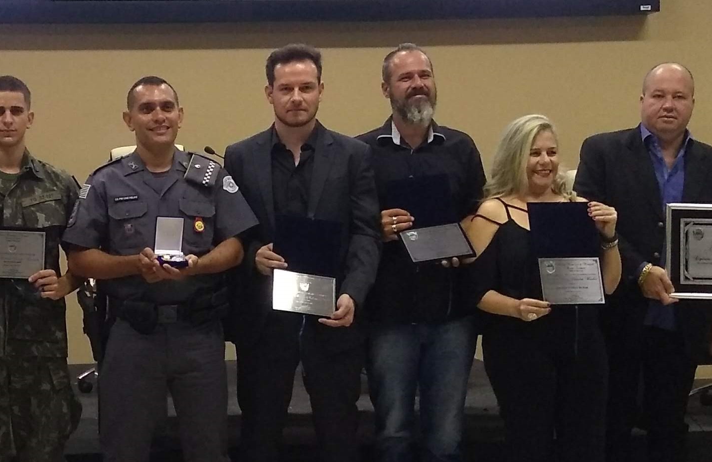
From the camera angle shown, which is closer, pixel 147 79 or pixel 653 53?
pixel 147 79

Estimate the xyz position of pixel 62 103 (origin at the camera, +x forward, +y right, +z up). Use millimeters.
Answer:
(5254, -1465, 642)

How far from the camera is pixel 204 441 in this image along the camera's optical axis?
10.6 ft

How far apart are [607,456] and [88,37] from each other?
3.18 m

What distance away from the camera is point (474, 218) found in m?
3.41

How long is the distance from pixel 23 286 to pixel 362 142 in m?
1.17

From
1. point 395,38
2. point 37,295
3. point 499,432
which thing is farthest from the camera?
point 395,38

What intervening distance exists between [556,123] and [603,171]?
2195 mm

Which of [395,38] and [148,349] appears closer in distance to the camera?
[148,349]

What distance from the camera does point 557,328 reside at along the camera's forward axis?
10.9 ft

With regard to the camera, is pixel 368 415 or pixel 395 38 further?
pixel 395 38

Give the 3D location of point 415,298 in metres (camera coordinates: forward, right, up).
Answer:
(3.37, 0.18, -0.21)

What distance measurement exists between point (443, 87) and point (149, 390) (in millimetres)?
2996

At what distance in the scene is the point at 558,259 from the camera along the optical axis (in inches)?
128

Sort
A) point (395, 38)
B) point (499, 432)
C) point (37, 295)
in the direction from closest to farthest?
point (37, 295), point (499, 432), point (395, 38)

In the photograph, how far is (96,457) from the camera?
346 cm

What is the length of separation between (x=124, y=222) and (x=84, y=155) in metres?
2.33

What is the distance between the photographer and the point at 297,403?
14.1 ft

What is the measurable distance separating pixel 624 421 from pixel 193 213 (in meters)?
1.54

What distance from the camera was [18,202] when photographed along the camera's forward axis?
3.08 m

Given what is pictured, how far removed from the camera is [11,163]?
312cm

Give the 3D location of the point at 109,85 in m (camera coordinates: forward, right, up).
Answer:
(5.30, -1.24, 0.73)

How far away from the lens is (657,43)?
5955mm
